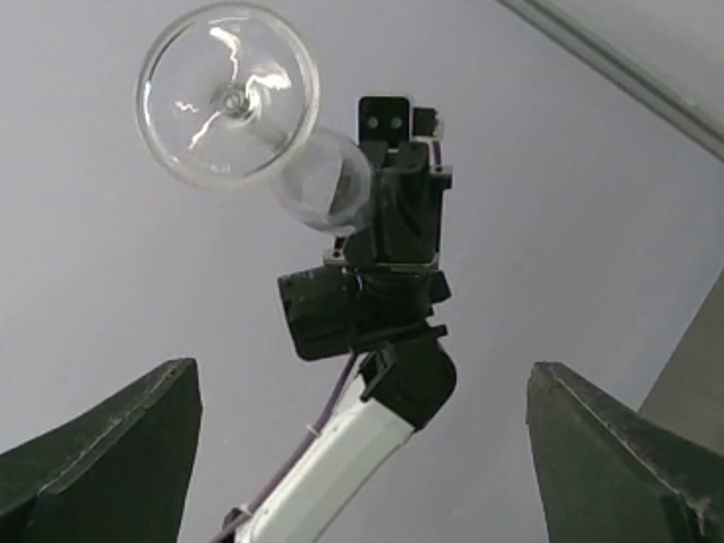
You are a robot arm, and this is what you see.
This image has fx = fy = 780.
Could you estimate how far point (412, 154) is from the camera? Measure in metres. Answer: Approximately 0.555 metres
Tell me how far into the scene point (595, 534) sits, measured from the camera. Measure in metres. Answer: Approximately 0.104 metres
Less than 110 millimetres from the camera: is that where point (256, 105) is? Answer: Nope
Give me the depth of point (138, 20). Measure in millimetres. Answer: Approximately 900 millimetres
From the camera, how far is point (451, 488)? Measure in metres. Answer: Approximately 1.044 metres
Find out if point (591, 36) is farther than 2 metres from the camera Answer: Nope
